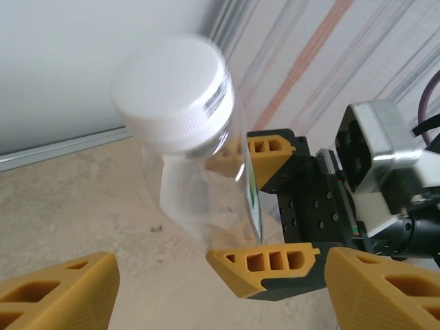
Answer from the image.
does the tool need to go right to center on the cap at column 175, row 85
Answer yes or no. No
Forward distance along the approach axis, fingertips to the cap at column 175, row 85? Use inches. 0.6 inches
